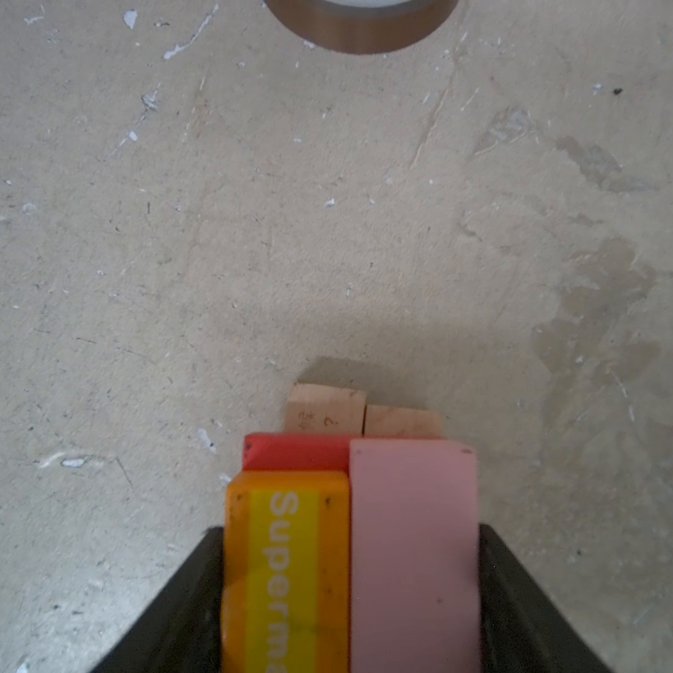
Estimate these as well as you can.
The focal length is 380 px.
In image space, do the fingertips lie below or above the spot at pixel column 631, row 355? below
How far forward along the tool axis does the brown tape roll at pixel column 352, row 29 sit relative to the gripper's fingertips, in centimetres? 11.8
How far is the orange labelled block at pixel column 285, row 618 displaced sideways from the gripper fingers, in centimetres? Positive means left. 1.2
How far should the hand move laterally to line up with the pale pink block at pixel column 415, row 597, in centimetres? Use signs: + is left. -1.7
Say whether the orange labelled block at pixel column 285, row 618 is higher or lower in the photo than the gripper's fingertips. lower
